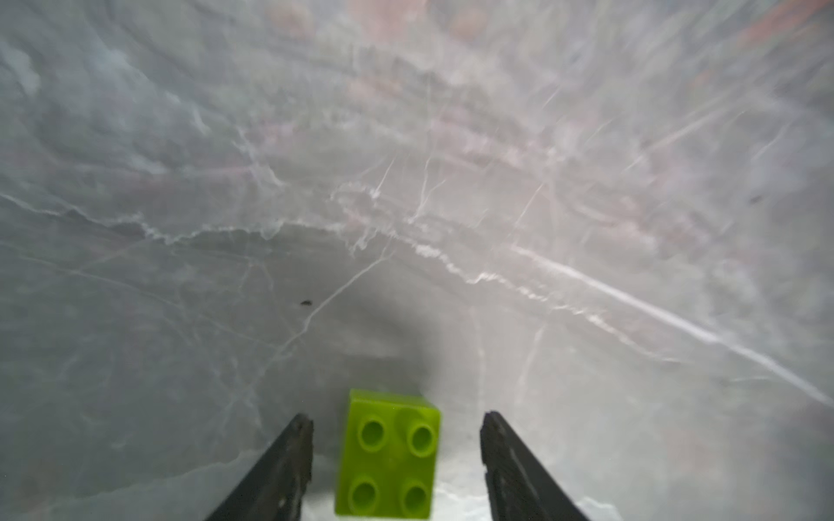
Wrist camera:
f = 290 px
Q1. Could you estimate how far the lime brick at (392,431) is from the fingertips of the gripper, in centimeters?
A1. 0.7 centimeters

